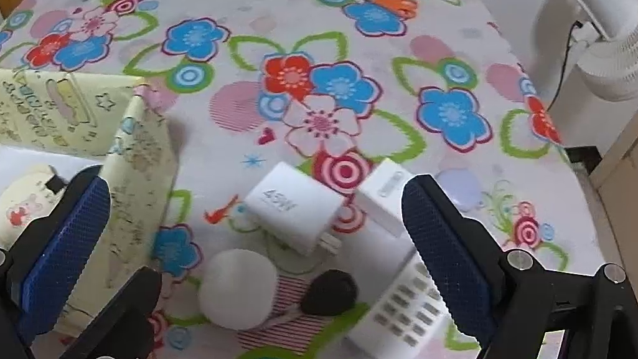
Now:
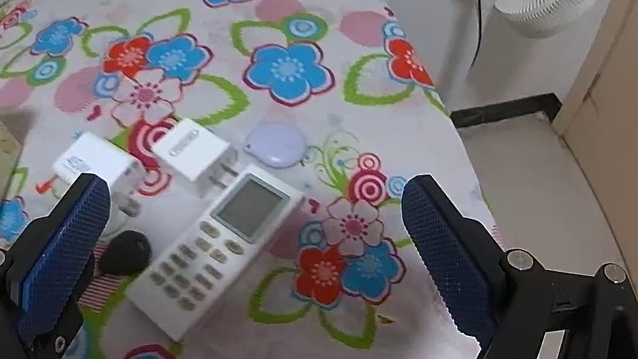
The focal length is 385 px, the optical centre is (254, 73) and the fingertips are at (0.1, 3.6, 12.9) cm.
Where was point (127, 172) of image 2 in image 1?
[336, 211]
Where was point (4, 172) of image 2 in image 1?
[163, 196]
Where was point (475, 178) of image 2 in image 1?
[594, 230]
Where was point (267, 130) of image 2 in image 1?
[449, 175]
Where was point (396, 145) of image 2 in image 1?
[543, 196]
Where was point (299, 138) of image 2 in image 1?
[475, 184]
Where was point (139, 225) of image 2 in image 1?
[341, 264]
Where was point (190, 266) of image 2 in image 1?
[411, 305]
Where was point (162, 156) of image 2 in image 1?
[371, 195]
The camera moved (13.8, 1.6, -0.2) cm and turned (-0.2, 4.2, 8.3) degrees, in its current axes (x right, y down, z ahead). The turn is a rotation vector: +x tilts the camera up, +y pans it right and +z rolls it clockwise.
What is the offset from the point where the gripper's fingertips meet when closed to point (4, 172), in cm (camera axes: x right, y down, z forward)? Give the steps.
In image 1: (163, 196)
Lens distortion: too large to triangulate
Depth ≈ 26.3 cm
Right of the camera ≈ -20.8 cm
Down from the camera ≈ 8.3 cm
From the fingertips = (right, down, depth) - fingertips = (-20.8, 8.3, 26.3) - (0.1, 3.6, 12.9) = (-20.9, 4.7, 13.4) cm
Between the fingers? no
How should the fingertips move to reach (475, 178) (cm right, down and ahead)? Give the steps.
In image 1: (594, 230)
Lens distortion: too large to triangulate
Depth ≈ 24.0 cm
Right of the camera ≈ 16.1 cm
Down from the camera ≈ 7.7 cm
From the fingertips = (right, down, depth) - fingertips = (16.1, 7.7, 24.0) - (0.1, 3.6, 12.9) = (16.0, 4.1, 11.1) cm
Between the fingers? no
